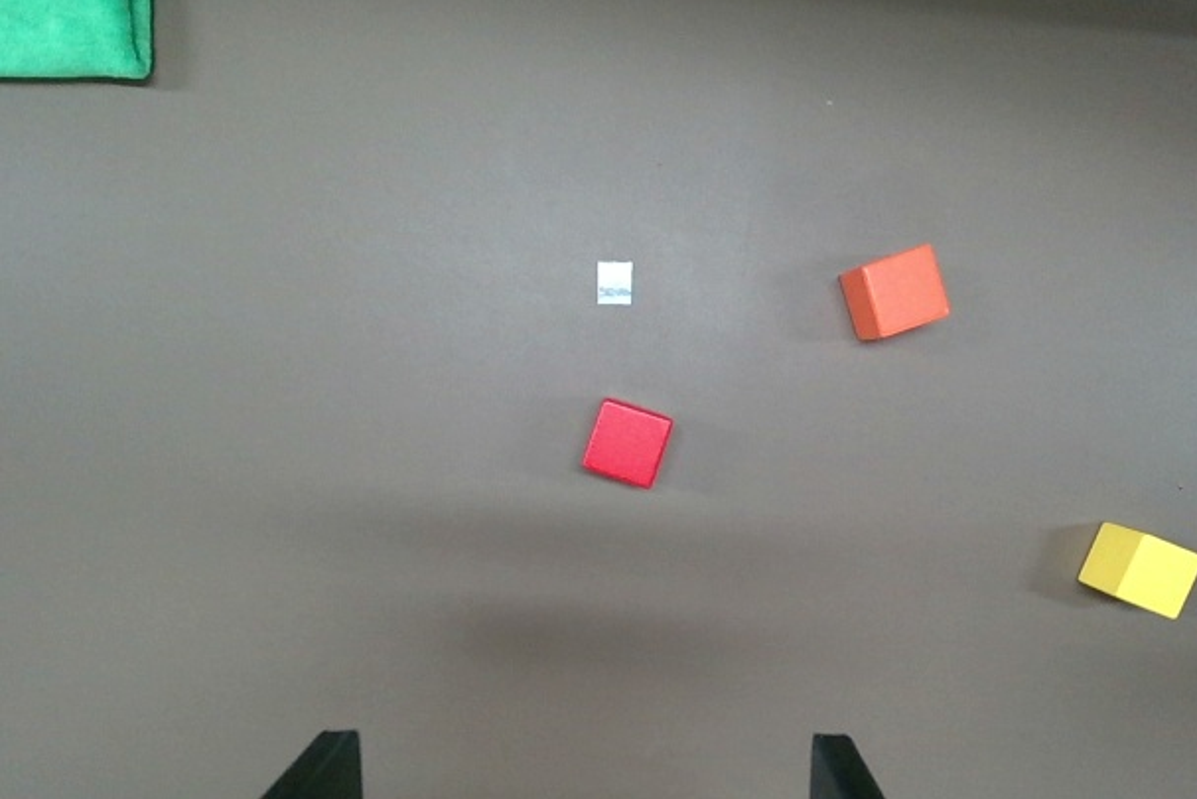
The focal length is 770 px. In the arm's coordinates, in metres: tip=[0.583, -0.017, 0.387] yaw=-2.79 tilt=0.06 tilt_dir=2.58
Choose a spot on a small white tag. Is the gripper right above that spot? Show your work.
Small white tag: at (616, 285)
Where the gripper would land: (602, 474)
Offset right in the image ≈ 0.013 m
Offset up in the image ≈ 0.132 m
Image right, in the arm's axes = (cos(yaw), sin(yaw)) = (cos(-2.79), sin(-2.79)) = (-0.939, -0.344)
Image up, in the arm's axes = (-sin(yaw), cos(yaw)) = (0.344, -0.939)
Move = offset right * image right + offset up * image up = 0.013 * (-0.939, -0.344) + 0.132 * (0.344, -0.939) = (0.033, -0.128) m
Target = tip + move = (0.583, -0.017) + (0.033, -0.128) = (0.616, -0.145) m
Length of the move = sqrt(0.033^2 + (-0.128)^2) = 0.132 m
Lined up (within 0.02 m)? 0.132 >= 0.02, so no
